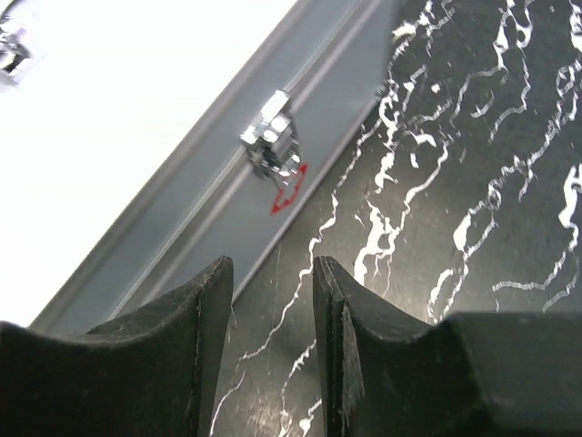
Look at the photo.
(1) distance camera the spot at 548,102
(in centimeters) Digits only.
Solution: 27.1
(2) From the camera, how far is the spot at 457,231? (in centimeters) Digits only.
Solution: 25.0
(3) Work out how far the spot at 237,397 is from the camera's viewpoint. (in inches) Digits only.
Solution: 9.3
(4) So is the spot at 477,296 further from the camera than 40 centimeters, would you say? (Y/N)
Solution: N
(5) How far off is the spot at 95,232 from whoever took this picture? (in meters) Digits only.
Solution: 0.106
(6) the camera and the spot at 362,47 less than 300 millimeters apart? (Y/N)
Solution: Y
